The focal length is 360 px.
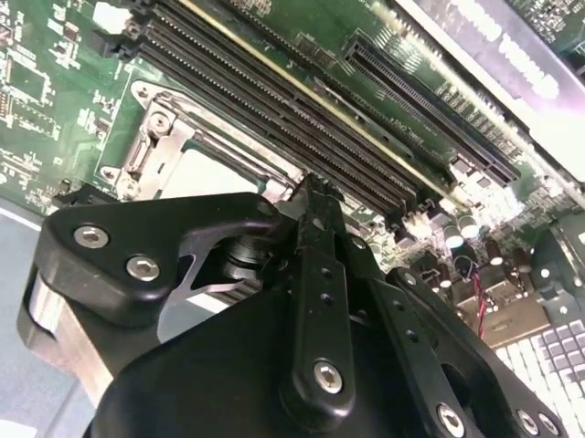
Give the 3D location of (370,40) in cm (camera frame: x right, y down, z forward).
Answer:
(2.9, -6.4, 13.0)

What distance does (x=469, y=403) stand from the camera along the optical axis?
0.282ft

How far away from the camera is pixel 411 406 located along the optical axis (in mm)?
65

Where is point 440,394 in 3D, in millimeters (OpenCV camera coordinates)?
(28, 34, 68)

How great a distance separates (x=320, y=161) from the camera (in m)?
0.16

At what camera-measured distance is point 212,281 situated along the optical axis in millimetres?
103

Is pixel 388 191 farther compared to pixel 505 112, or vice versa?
pixel 388 191

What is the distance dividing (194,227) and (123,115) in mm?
105

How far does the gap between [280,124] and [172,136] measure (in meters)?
0.05

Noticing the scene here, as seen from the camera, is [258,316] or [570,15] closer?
[258,316]

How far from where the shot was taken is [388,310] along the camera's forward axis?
0.284ft

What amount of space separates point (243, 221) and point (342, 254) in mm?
35

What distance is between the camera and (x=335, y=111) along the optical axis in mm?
115

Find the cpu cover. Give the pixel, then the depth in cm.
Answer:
(156, 151), 16.6 cm

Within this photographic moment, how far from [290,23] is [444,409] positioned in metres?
0.13

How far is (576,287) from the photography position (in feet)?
0.54

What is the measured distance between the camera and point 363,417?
0.07 metres

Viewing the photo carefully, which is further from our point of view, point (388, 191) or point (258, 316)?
point (388, 191)
